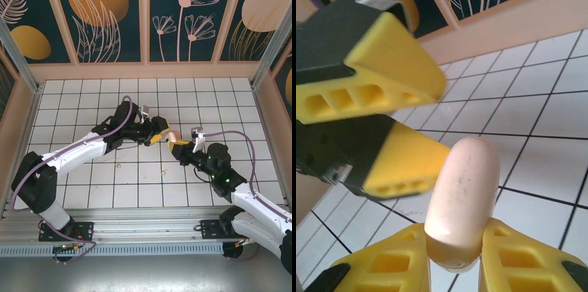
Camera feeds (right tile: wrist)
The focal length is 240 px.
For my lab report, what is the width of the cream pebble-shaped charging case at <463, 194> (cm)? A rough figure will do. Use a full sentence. The width of the cream pebble-shaped charging case at <463, 194> is 2 centimeters.
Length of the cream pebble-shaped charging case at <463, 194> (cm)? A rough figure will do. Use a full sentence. Judging from the image, the cream pebble-shaped charging case at <463, 194> is about 5 centimeters long.
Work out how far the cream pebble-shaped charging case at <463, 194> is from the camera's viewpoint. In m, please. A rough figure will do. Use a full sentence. The depth of the cream pebble-shaped charging case at <463, 194> is 0.08 meters.
